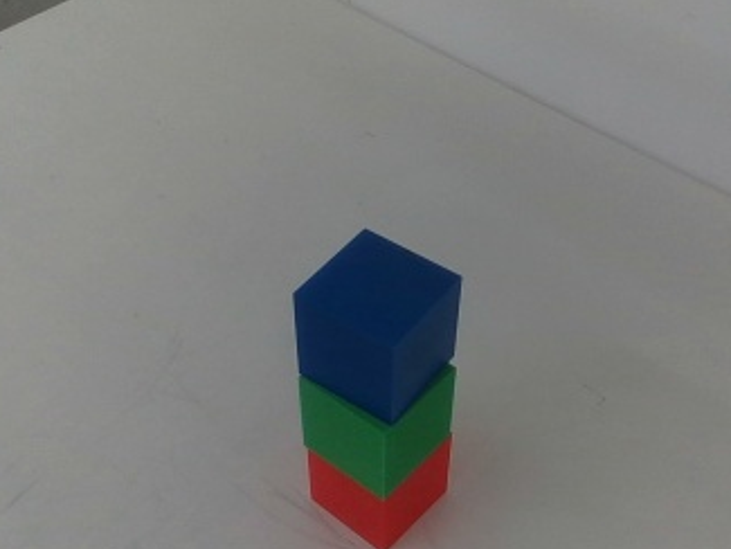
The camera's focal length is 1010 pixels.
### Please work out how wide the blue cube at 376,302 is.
Approximately 7.2 cm

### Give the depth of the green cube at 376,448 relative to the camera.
Approximately 44.3 cm

